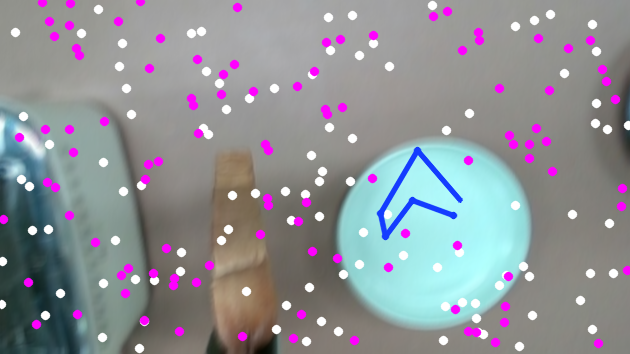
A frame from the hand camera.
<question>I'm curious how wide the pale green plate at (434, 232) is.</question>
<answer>20.3 centimeters</answer>
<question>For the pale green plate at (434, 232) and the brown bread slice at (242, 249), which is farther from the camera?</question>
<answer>the pale green plate</answer>
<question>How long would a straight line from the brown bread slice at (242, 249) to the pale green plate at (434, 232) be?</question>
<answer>41.3 centimeters</answer>
